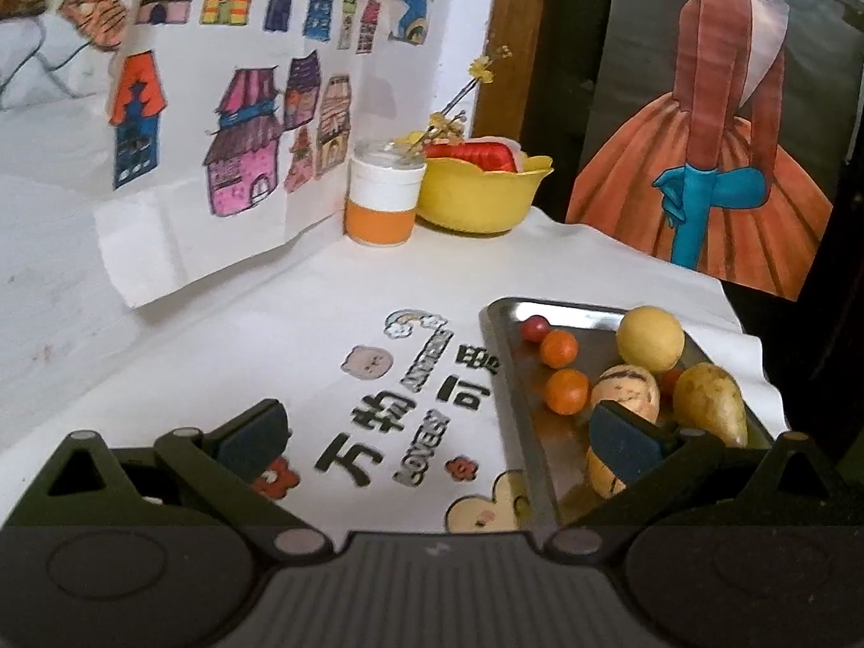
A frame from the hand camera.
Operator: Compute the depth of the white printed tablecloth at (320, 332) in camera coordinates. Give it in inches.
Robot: I'd estimate 14.0 inches.
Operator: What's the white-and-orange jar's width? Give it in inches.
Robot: Somewhere near 3.1 inches.
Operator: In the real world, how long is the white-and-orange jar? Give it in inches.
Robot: Maybe 4.7 inches.
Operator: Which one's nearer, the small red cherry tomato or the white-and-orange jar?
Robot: The small red cherry tomato is closest.
